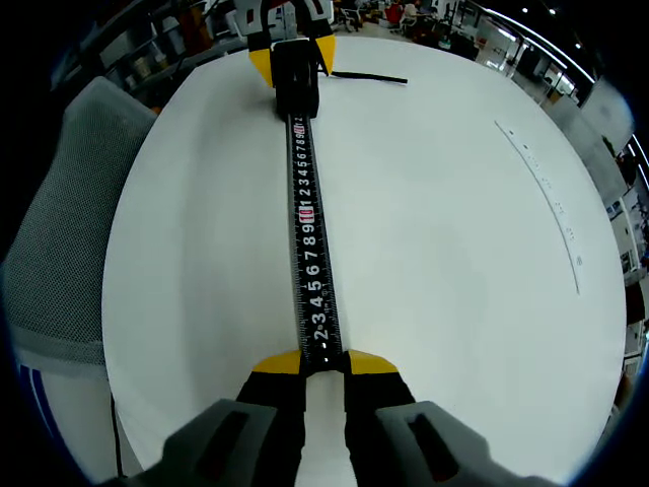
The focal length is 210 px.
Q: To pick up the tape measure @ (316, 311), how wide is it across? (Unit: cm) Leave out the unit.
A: 2.2
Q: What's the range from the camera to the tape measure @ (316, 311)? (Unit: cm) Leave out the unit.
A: 11.6
